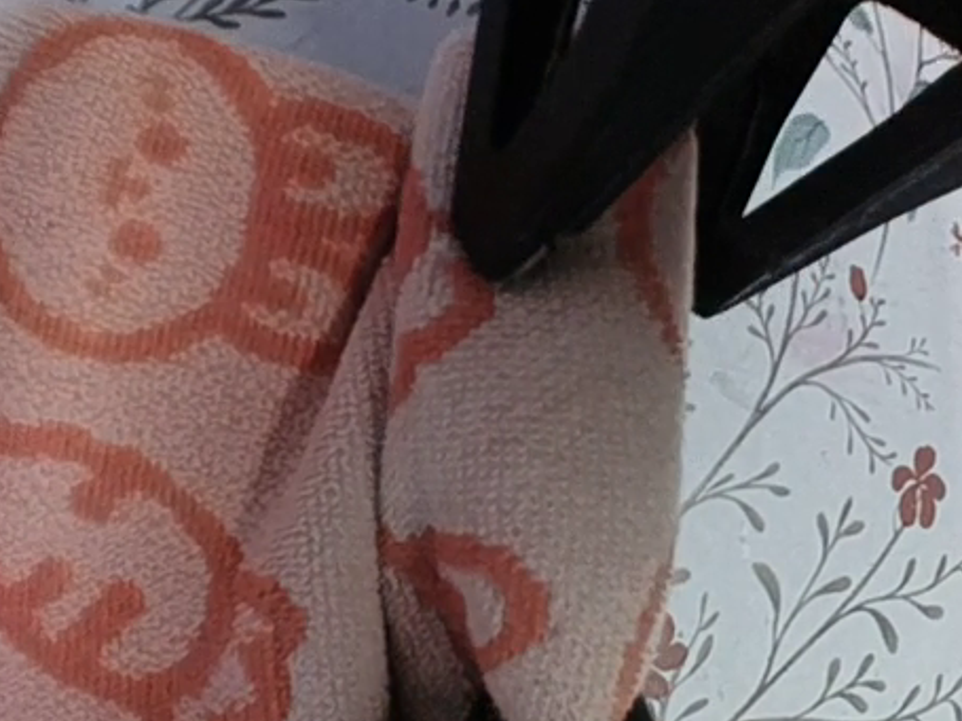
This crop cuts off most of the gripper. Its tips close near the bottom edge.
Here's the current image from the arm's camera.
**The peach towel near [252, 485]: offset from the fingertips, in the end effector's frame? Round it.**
Left by 4 cm / up by 3 cm / forward by 2 cm.

